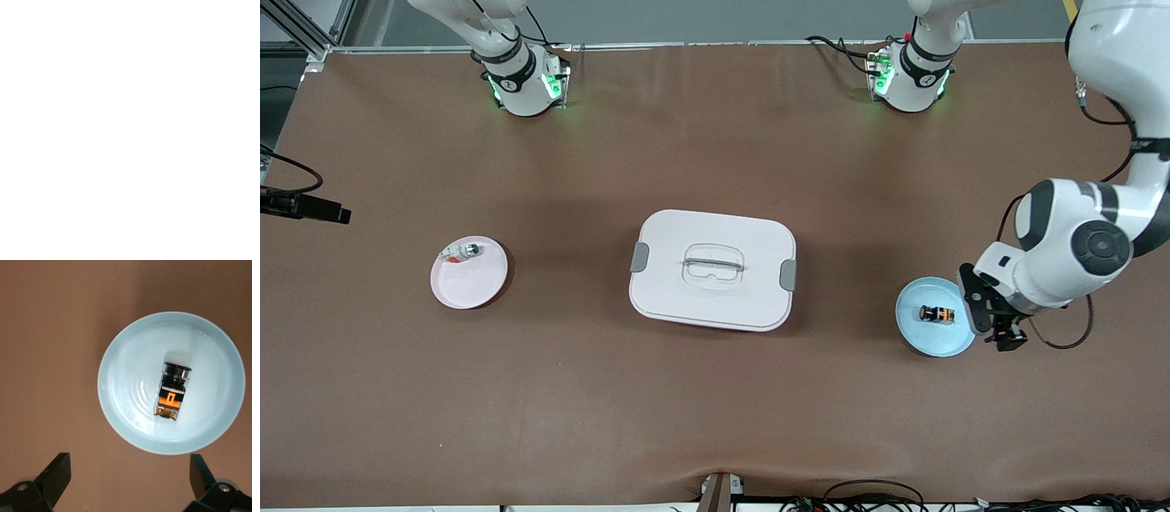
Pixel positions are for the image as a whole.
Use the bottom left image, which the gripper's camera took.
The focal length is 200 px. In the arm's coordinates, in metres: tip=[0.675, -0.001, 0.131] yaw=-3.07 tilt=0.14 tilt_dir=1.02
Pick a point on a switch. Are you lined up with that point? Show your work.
Switch: at (172, 391)
Where the gripper would land: (143, 415)
Error right in the image ≈ 0.038 m
Error up in the image ≈ 0.041 m
Image right, in the arm's axes = (cos(yaw), sin(yaw)) = (cos(-3.07), sin(-3.07)) = (-0.997, -0.072)
Image up, in the arm's axes = (-sin(yaw), cos(yaw)) = (0.072, -0.997)
Move = error right × image right + error up × image up = 0.038 × (-0.997, -0.072) + 0.041 × (0.072, -0.997) = (-0.035, -0.044) m
Goal = tip + move = (0.675, -0.001) + (-0.035, -0.044) = (0.640, -0.045) m
Distance to move = √((-0.035)² + (-0.044)²) = 0.056 m
Lined up (within 0.02 m)? 0.056 ≥ 0.02, so no
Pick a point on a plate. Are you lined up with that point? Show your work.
Plate: at (126, 412)
Where the gripper would land: (143, 415)
Error right in the image ≈ -0.024 m
Error up in the image ≈ 0.005 m
Image right, in the arm's axes = (cos(yaw), sin(yaw)) = (cos(-3.07), sin(-3.07)) = (-0.997, -0.072)
Image up, in the arm's axes = (-sin(yaw), cos(yaw)) = (0.072, -0.997)
Move = error right × image right + error up × image up = -0.024 × (-0.997, -0.072) + 0.005 × (0.072, -0.997) = (0.024, -0.003) m
Goal = tip + move = (0.675, -0.001) + (0.024, -0.003) = (0.699, -0.004) m
Distance to move = √(0.024² + (-0.003)²) = 0.024 m
Lined up (within 0.02 m)? 0.024 ≥ 0.02, so no
